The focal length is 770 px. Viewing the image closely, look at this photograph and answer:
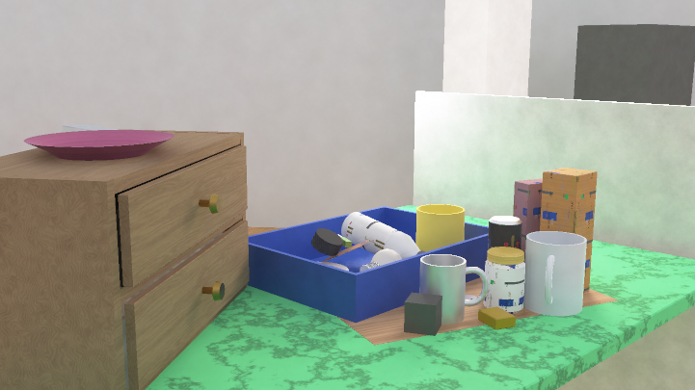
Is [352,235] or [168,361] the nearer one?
[168,361]

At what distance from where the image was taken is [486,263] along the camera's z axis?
3.929 feet

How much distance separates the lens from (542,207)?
1273 mm

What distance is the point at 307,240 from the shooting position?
1.463 m

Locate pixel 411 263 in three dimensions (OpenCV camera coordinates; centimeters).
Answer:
(10.2, 11.0, 122.8)

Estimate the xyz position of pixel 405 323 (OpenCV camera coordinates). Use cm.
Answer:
(8.4, 18.6, 111.1)

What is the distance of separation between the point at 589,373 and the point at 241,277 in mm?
907

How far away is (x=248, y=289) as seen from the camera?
130.8 centimetres

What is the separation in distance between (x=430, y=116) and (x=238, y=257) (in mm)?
872

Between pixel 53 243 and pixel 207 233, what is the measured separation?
0.279 m

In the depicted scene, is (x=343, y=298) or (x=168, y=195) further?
(x=343, y=298)

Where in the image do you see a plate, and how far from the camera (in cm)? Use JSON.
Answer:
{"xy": [99, 141], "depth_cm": 107.8}

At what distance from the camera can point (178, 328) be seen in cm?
99.5

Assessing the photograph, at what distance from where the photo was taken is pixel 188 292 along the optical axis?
102.4 cm

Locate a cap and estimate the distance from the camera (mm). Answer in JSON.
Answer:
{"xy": [327, 242], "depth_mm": 1342}

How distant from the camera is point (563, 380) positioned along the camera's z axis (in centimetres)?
100.7

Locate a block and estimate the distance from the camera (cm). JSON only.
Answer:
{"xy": [496, 318], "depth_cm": 112.4}

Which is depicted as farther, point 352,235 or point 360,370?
point 352,235

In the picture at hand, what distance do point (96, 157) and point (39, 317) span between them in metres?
0.211

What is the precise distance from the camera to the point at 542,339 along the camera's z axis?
109.1cm

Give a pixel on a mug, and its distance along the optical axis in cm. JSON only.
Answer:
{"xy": [554, 273], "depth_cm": 117.2}
